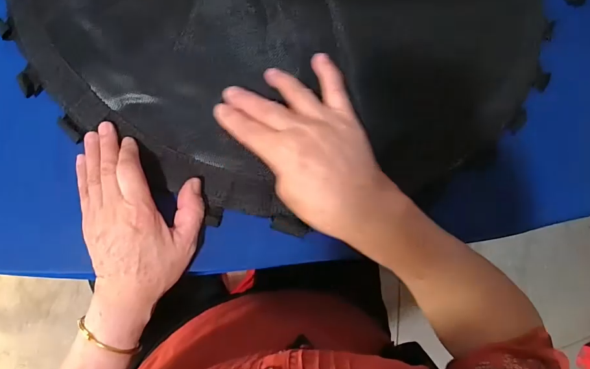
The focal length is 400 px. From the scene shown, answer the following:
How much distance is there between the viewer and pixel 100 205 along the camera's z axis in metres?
0.32

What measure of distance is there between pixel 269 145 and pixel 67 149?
0.20 m

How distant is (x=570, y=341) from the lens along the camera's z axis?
1449mm

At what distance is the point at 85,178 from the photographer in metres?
0.34

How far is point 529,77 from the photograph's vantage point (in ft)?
1.39

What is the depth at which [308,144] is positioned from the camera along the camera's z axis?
1.053 feet

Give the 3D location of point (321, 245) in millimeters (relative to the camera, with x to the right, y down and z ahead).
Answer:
(26, 59, 383)

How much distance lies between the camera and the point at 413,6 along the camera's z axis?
414 mm

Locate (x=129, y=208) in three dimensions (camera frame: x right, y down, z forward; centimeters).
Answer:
(-14.0, 2.1, 31.9)

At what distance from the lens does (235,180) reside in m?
0.37

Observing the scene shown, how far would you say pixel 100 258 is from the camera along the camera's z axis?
32.2 cm

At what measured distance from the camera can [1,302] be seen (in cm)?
101.3

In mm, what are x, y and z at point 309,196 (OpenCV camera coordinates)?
(12, 10, 324)

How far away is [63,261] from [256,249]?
0.20m

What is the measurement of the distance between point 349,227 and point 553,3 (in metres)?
0.46
